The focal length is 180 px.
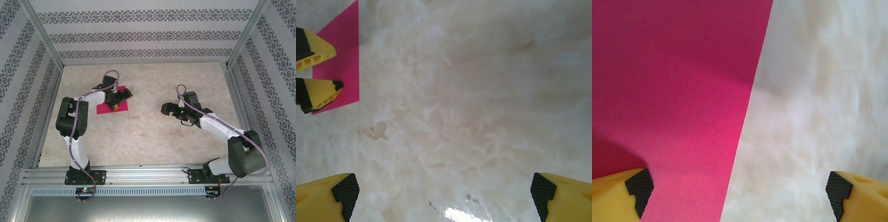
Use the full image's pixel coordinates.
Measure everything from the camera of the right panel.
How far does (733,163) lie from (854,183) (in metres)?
0.07

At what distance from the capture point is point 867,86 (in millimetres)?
193

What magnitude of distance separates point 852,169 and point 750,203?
0.16 m

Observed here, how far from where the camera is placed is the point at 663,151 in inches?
3.65

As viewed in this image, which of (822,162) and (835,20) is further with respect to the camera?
(822,162)

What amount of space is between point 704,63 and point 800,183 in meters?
0.14

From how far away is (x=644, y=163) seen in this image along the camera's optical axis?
0.09 metres

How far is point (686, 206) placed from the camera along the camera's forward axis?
0.11 metres

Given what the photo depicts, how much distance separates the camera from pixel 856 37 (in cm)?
15.8

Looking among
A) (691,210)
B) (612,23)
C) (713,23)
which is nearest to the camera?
(612,23)

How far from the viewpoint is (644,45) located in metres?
0.08

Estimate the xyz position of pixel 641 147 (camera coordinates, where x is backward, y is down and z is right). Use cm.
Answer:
(-8.6, 1.6, -4.6)

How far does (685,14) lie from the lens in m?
0.08

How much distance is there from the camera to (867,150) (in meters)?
0.24

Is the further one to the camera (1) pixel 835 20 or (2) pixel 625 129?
(1) pixel 835 20

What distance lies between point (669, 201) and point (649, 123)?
4.8cm

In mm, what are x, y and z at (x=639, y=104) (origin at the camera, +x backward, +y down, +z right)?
(-81, -4, -44)
